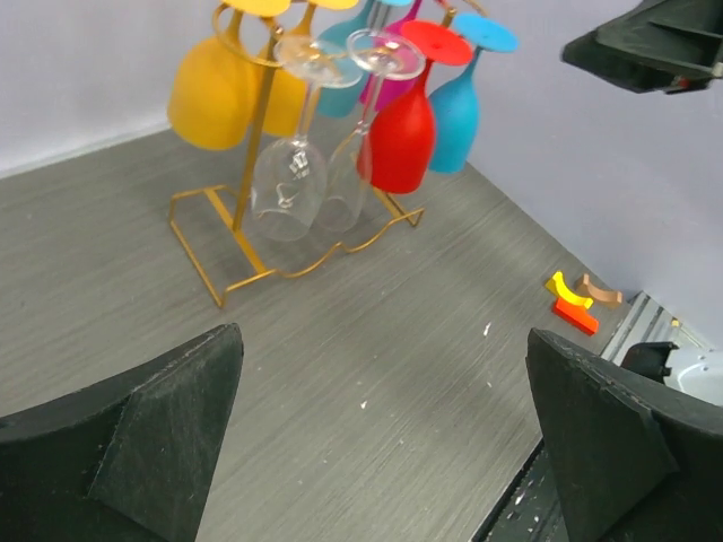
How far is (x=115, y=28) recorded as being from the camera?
2.077 ft

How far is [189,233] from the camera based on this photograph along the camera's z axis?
2.188 ft

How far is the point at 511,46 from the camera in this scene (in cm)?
50.7

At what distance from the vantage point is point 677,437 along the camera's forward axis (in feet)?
0.223

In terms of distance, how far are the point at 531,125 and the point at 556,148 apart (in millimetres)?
60

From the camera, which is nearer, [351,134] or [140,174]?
[351,134]

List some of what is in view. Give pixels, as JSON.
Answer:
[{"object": "rack", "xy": [250, 168]}]

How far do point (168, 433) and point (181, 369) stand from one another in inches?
0.53

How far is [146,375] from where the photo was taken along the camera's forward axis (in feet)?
0.331

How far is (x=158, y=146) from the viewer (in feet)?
2.439

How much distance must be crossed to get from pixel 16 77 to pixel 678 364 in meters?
0.846

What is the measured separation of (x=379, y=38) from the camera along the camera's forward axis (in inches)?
17.27

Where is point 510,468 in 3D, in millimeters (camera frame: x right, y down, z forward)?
(187, 247, 597)

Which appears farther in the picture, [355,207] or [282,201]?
[355,207]

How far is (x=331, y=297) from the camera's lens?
672 mm

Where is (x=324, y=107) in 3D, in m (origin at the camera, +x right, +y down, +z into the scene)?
(-0.044, -0.200, 0.601)

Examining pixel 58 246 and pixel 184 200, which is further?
pixel 184 200

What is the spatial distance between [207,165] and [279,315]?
277mm
